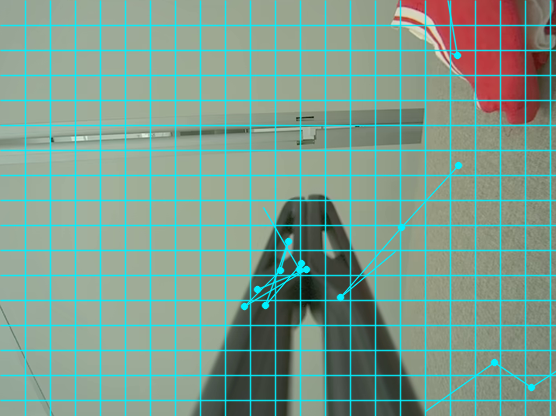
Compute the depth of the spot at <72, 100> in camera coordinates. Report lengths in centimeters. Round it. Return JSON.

{"result_cm": 46}

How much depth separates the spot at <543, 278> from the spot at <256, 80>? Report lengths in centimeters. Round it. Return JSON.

{"result_cm": 27}

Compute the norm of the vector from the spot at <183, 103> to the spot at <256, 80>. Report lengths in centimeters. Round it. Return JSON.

{"result_cm": 9}

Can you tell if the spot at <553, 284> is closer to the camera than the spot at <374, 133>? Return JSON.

{"result": true}

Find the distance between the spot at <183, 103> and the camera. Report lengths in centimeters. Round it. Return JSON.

{"result_cm": 46}

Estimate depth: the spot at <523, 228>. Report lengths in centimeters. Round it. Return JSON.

{"result_cm": 20}

